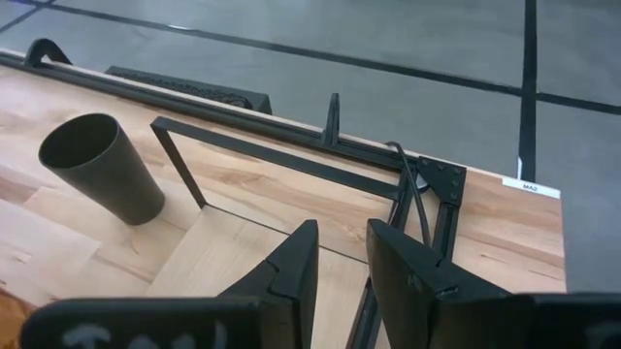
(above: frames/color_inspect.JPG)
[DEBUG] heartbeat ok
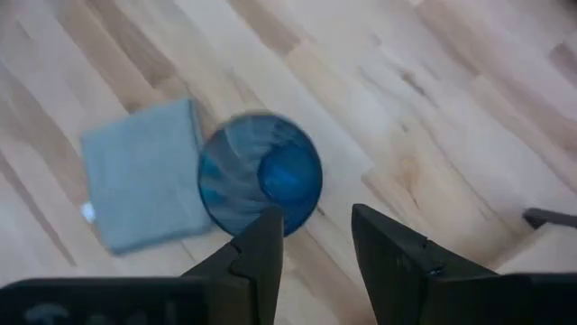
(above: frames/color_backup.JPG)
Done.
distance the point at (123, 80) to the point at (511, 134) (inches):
16.9
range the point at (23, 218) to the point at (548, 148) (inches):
24.0
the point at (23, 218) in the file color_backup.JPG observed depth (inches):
15.1
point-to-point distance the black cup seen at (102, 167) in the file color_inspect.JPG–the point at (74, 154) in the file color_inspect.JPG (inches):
2.8
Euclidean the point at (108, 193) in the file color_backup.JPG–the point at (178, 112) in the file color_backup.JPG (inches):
5.1
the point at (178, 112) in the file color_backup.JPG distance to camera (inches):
12.6
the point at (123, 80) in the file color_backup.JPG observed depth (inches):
14.1
